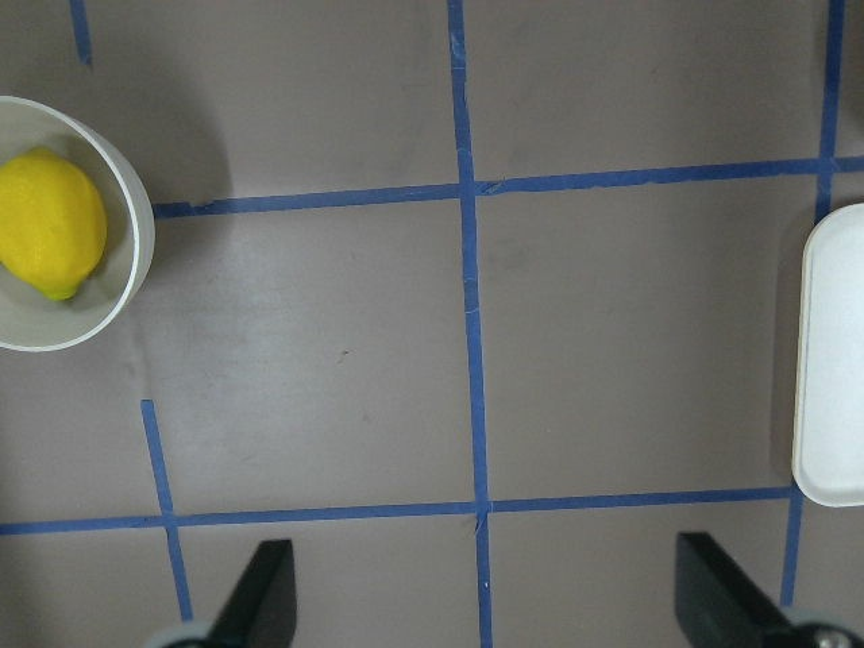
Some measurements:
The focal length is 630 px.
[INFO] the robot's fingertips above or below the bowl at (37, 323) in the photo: Below
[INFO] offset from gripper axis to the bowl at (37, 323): Left 10.9 in / up 1.3 in
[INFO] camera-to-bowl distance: 16.3 in
